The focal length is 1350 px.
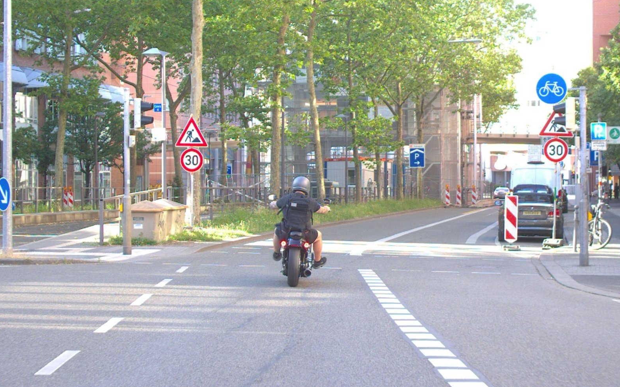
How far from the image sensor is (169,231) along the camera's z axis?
29.8m

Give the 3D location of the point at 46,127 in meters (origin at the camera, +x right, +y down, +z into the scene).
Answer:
(-15.11, -3.77, 77.26)

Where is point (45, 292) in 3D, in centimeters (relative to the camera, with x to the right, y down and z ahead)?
(-347, 129, 1765)

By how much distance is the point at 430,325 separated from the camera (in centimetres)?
1417

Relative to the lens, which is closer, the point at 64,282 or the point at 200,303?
the point at 200,303

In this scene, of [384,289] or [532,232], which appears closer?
[384,289]

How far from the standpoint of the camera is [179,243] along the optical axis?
29.7 metres

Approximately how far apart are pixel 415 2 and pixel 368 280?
36577 millimetres

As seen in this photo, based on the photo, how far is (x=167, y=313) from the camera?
50.2 ft

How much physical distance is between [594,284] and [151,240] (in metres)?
12.1

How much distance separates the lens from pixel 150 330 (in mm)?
13429

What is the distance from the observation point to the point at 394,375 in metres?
10.1

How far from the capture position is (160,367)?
1056cm

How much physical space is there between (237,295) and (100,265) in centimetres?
602

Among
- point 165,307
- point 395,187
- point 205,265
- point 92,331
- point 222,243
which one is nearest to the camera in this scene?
point 92,331

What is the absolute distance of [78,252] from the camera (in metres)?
26.9

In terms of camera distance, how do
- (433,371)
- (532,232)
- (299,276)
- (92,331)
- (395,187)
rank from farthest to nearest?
1. (395,187)
2. (532,232)
3. (299,276)
4. (92,331)
5. (433,371)

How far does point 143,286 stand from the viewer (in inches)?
736

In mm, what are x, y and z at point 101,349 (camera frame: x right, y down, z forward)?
(-1794, 1339, 11603)

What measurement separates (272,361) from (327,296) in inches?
265

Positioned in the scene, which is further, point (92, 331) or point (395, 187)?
point (395, 187)

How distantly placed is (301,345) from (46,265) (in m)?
11.1

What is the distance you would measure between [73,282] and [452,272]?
22.7ft
